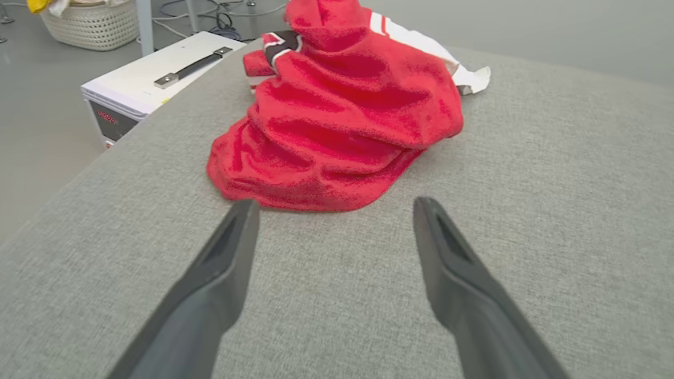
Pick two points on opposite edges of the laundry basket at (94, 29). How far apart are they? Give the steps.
Real size ≈ 12.9 cm
Opposite edges: (87, 5), (100, 50)
Apparent size = √((100 − 87)² + (50 − 5)²) = 47 px
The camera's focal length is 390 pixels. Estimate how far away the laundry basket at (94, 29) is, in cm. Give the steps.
Depth = focal length × real size ÷ apparent size = 390 × 12.9 ÷ 47 = 107.0 cm
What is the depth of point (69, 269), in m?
0.220
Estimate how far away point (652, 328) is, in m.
0.186
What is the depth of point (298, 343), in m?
0.186
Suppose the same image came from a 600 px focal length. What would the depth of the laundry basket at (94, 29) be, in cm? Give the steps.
Depth = focal length × real size ÷ apparent size = 600 × 12.9 ÷ 47 = 164.7 cm
